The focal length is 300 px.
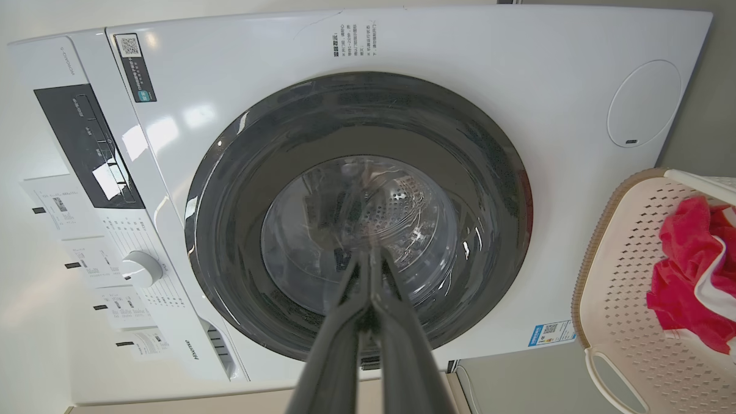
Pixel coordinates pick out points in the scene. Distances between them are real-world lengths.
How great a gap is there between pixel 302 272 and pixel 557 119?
44.8cm

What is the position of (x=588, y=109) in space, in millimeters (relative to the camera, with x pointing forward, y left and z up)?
(408, -297, 131)

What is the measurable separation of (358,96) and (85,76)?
32.3 centimetres

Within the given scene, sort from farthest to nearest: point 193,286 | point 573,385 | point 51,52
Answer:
point 573,385 > point 193,286 > point 51,52

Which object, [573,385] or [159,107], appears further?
[573,385]

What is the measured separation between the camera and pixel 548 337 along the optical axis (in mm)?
626

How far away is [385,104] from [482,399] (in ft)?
4.59

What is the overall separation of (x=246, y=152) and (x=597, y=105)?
0.46 metres

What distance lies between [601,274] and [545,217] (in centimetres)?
12.2

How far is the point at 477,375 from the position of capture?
1274 millimetres

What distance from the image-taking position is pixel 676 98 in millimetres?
414

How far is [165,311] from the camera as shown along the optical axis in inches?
21.39

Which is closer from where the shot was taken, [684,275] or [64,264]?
[684,275]

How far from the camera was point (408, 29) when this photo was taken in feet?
1.13

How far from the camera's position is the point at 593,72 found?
387mm

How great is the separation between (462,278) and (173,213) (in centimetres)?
46.4

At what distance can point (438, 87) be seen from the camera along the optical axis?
1.152 ft

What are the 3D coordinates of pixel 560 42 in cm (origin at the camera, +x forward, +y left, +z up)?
(36.5, -22.9, 19.6)

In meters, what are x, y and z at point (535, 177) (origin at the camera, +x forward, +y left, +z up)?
(0.443, -0.245, 0.043)

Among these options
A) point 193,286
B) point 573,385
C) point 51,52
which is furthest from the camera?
point 573,385

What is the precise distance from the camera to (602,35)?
0.37 m

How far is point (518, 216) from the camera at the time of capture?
17.34 inches
